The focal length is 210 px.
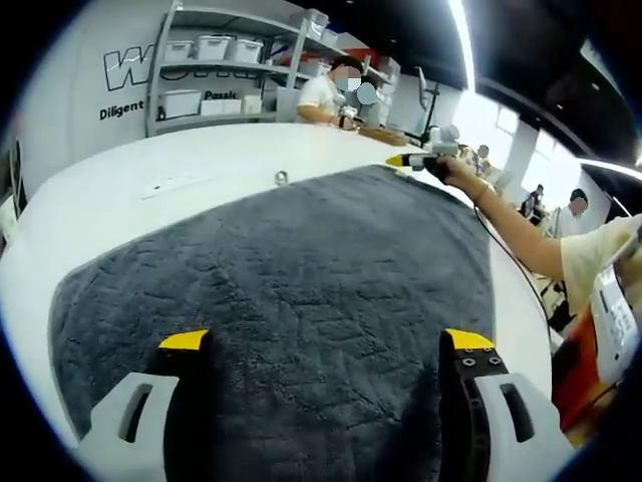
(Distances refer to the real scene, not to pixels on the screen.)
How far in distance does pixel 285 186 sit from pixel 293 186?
0.01 m

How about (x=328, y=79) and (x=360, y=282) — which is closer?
(x=360, y=282)

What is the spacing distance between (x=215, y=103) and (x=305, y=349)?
93.36 inches

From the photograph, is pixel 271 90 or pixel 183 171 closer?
pixel 183 171

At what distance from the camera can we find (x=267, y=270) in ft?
0.55

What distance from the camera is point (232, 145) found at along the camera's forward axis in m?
0.48

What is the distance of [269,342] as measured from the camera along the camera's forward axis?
0.386ft

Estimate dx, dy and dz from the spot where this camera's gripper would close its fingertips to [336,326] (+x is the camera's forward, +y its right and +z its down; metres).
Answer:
(0.014, 0.010, 0.009)

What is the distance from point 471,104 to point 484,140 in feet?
3.15

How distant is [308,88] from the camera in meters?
1.21

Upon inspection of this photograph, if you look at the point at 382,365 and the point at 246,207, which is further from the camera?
the point at 246,207

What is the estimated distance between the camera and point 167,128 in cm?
155.6

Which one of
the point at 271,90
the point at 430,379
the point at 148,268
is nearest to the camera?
the point at 430,379

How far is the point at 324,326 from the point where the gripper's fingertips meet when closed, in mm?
15

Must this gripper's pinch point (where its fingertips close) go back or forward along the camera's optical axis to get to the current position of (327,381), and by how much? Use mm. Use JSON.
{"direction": "back", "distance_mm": 19}

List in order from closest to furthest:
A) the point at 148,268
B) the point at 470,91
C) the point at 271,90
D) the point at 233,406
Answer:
the point at 233,406 → the point at 148,268 → the point at 271,90 → the point at 470,91

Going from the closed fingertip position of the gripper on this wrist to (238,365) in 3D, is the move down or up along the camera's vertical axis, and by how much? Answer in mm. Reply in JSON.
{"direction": "down", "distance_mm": 22}

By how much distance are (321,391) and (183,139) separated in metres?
0.73

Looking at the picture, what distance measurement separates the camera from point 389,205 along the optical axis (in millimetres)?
328

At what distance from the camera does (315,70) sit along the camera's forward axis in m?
2.16

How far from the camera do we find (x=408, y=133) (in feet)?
6.01

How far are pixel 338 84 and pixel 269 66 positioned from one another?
0.99 m

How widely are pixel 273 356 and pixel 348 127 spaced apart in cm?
144.9

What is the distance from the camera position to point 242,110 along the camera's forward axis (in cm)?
202.2

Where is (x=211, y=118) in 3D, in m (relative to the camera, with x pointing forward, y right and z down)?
(1.652, -1.138, -1.208)

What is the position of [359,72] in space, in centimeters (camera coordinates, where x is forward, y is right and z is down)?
(126.0, 26.7, -129.5)

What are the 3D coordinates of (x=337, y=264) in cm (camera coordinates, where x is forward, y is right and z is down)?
(19.1, 1.1, 2.2)
